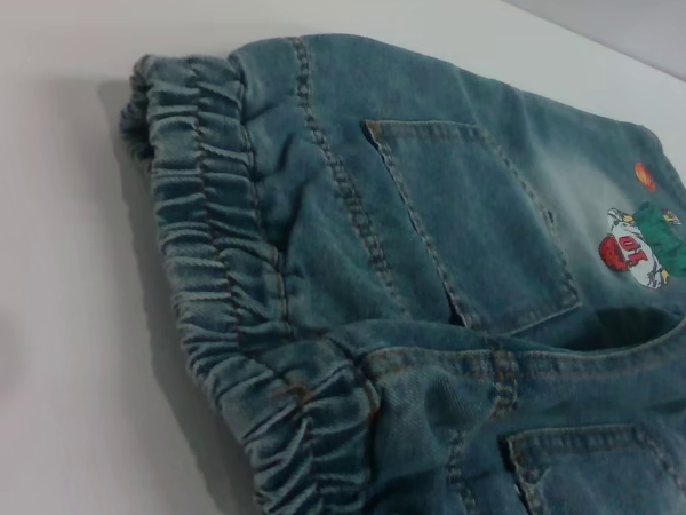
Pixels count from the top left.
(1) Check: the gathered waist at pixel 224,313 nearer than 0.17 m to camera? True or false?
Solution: false
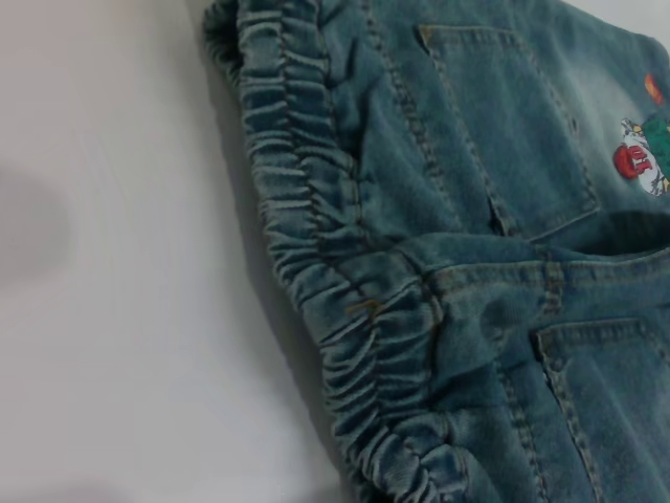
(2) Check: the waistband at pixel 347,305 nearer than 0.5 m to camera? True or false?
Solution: true
